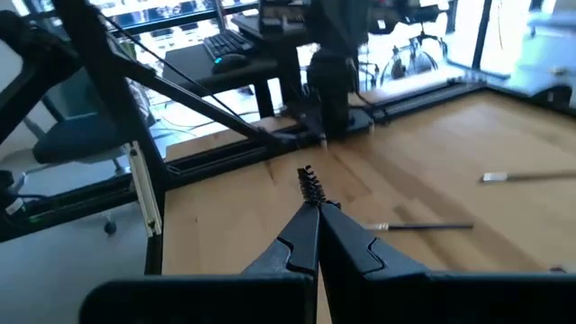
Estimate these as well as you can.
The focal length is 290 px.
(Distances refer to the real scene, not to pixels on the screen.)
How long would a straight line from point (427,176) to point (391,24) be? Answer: approx. 232 millimetres
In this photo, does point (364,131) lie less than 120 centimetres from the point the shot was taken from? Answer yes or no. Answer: yes
